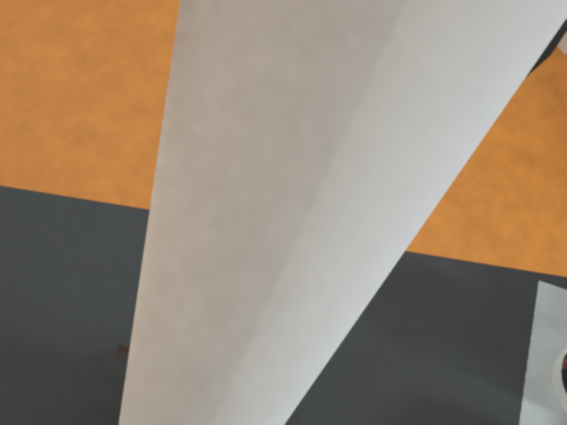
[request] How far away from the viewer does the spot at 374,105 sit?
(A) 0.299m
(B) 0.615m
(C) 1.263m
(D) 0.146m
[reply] (D)
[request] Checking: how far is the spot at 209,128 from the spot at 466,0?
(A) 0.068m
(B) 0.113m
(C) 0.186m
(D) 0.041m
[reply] (A)
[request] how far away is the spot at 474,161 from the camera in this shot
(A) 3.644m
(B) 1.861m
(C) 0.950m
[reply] (B)
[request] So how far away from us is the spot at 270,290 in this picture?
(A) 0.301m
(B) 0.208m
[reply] (B)
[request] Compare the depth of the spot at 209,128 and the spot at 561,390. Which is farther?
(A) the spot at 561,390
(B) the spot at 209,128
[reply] (A)
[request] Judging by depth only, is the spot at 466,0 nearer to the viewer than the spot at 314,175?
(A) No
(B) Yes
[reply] (B)
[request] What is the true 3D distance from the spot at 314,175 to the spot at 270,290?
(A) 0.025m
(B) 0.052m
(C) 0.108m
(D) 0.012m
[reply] (B)
